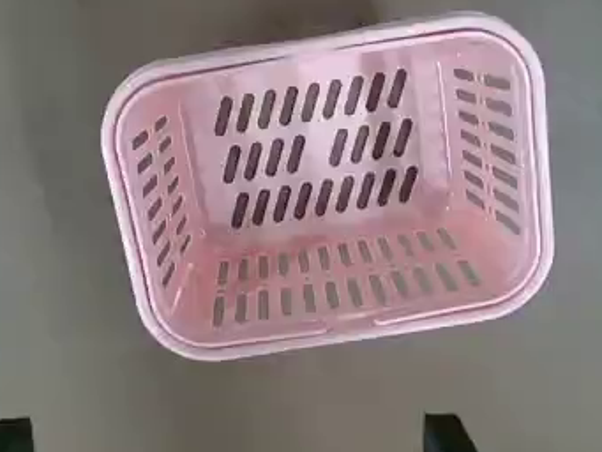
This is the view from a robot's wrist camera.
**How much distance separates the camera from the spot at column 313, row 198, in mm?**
Estimated at 589 millimeters.

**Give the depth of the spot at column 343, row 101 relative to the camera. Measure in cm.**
Estimated at 56.5 centimeters.

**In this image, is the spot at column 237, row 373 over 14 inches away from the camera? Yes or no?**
yes

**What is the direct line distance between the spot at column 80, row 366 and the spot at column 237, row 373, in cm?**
Around 14.5 centimeters.

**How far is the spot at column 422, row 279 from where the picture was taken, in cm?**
Depth: 50.5 centimeters.

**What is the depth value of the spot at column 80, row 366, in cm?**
Depth: 63.1 centimeters.

